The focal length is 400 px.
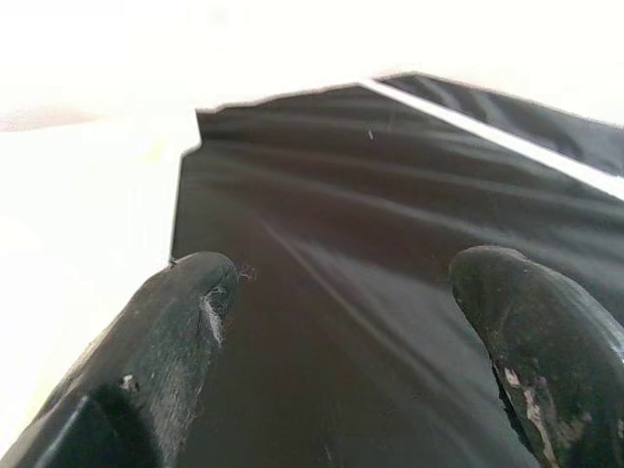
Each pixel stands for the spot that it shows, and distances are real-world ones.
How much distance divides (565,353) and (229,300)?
66mm

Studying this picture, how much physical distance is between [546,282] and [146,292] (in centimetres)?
7.4

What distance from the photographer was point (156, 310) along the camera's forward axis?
66 mm

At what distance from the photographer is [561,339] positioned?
0.062m

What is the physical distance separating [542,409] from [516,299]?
0.060 feet

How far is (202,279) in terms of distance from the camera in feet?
0.259

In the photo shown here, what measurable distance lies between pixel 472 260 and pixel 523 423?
35 mm

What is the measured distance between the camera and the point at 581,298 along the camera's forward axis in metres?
0.067

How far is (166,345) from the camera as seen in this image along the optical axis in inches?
2.48

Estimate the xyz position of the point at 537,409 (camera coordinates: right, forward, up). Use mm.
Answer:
(38, 67, -31)

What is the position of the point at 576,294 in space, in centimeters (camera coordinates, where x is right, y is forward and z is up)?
(4.6, 6.8, -1.1)

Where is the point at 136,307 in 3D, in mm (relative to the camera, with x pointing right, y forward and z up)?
(-31, 69, -14)

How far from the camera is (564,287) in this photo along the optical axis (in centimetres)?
7.0

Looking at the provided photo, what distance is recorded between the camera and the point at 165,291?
7.2 cm

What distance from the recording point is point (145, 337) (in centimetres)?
6.0

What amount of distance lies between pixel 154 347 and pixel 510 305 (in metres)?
0.063

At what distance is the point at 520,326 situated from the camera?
71mm
